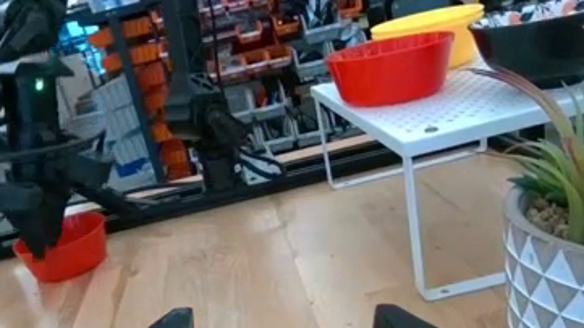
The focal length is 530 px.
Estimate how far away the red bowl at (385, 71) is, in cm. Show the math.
Real span ≈ 10.2 cm
Edges: (336, 82), (449, 60)
Span in pixels = √((449 - 336)² + (82 - 60)²) = 115 px
Depth = focal length · real span / span in pixels = 530 · 10.2 / 115 = 47.0 cm
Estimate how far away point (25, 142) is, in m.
0.555
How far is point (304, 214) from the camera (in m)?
0.652
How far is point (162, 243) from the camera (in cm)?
67.7
